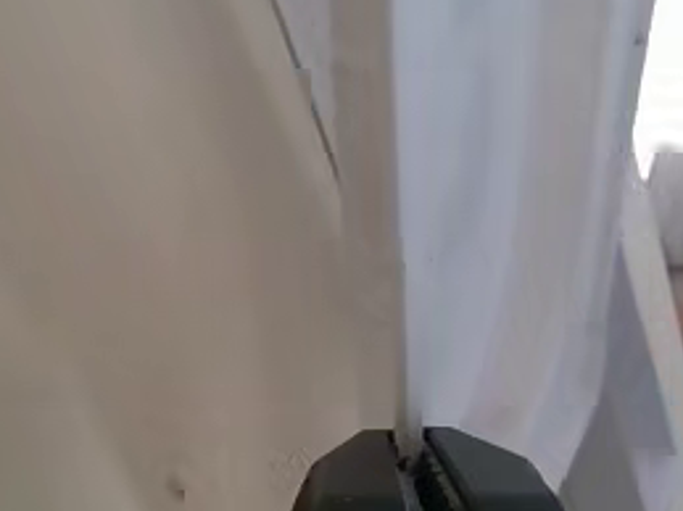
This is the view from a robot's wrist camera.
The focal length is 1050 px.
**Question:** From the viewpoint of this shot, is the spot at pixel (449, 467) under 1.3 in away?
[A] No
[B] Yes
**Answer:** A

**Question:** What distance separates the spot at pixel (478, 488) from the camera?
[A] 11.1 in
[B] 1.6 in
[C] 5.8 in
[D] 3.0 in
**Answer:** D

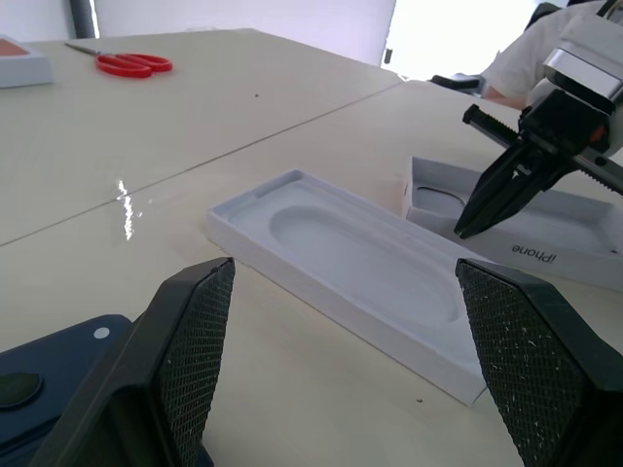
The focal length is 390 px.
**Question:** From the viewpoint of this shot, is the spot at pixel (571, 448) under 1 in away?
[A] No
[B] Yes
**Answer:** A

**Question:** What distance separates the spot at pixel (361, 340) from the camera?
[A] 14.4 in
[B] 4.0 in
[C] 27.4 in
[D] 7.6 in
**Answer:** D

